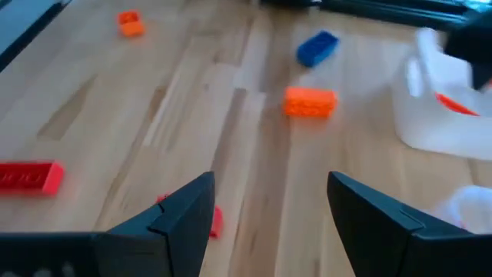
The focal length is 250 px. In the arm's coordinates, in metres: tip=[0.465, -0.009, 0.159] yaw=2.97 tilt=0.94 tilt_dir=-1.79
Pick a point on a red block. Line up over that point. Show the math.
Red block: pixel (29, 178)
Where the gripper would land: (250, 249)
Offset right in the picture ~ -0.220 m
Offset up in the picture ~ 0.056 m
Picture right, in the arm's axes = (cos(yaw), sin(yaw)) = (cos(2.97), sin(2.97)) = (-0.985, 0.171)
Picture up, in the arm's axes = (-sin(yaw), cos(yaw)) = (-0.171, -0.985)
Move = offset right * picture right + offset up * picture up = -0.220 * (-0.985, 0.171) + 0.056 * (-0.171, -0.985) = (0.207, -0.093) m
Target = tip + move = (0.465, -0.009) + (0.207, -0.093) = (0.672, -0.102) m
Length of the move = sqrt(0.207**2 + (-0.093)**2) = 0.227 m
Lined up already (within 0.02 m)? 0.227 >= 0.02, so no
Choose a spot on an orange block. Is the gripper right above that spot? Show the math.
Orange block: pixel (308, 102)
Where the gripper would land: (250, 249)
Offset right in the picture ~ 0.070 m
Offset up in the picture ~ 0.164 m
Picture right, in the arm's axes = (cos(yaw), sin(yaw)) = (cos(2.97), sin(2.97)) = (-0.985, 0.171)
Picture up, in the arm's axes = (-sin(yaw), cos(yaw)) = (-0.171, -0.985)
Move = offset right * picture right + offset up * picture up = 0.070 * (-0.985, 0.171) + 0.164 * (-0.171, -0.985) = (-0.097, -0.150) m
Target = tip + move = (0.465, -0.009) + (-0.097, -0.150) = (0.368, -0.159) m
Length of the move = sqrt((-0.097)**2 + (-0.150)**2) = 0.179 m
Lined up (within 0.02 m)? 0.179 >= 0.02, so no
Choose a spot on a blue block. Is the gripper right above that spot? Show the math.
Blue block: pixel (315, 50)
Where the gripper would land: (250, 249)
Offset right in the picture ~ 0.095 m
Offset up in the picture ~ 0.268 m
Picture right, in the arm's axes = (cos(yaw), sin(yaw)) = (cos(2.97), sin(2.97)) = (-0.985, 0.171)
Picture up, in the arm's axes = (-sin(yaw), cos(yaw)) = (-0.171, -0.985)
Move = offset right * picture right + offset up * picture up = 0.095 * (-0.985, 0.171) + 0.268 * (-0.171, -0.985) = (-0.139, -0.248) m
Target = tip + move = (0.465, -0.009) + (-0.139, -0.248) = (0.326, -0.257) m
Length of the move = sqrt((-0.139)**2 + (-0.248)**2) = 0.284 m
Lined up (within 0.02 m)? 0.284 >= 0.02, so no
